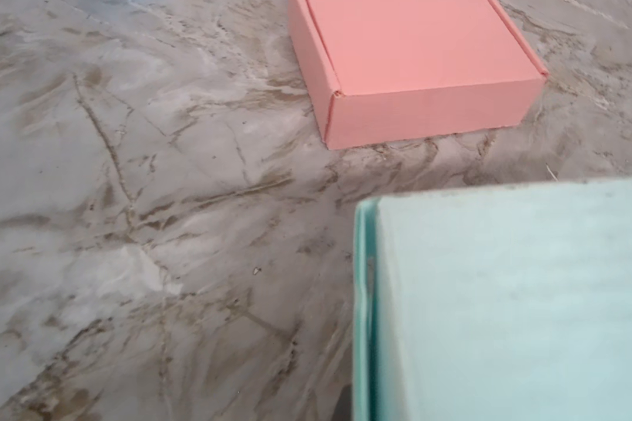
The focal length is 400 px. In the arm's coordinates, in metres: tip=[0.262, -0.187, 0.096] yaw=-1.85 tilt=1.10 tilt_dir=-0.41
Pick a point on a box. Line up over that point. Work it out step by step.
Box: at (418, 62)
Going straight down, the gripper lands at: (370, 413)
Gap right in the picture ≈ 0.041 m
Gap up in the picture ≈ 0.182 m
Picture right, in the arm's axes = (cos(yaw), sin(yaw)) = (cos(-1.85), sin(-1.85)) = (-0.276, -0.961)
Picture up, in the arm's axes = (-sin(yaw), cos(yaw)) = (0.961, -0.276)
Move = gap right × picture right + gap up × picture up = 0.041 × (-0.276, -0.961) + 0.182 × (0.961, -0.276) = (0.164, -0.090) m
Goal = tip + move = (0.262, -0.187) + (0.164, -0.090) = (0.426, -0.277) m
Length of the move = √(0.164² + (-0.090)²) = 0.187 m
Already lined up (within 0.02 m)? 0.187 ≥ 0.02, so no
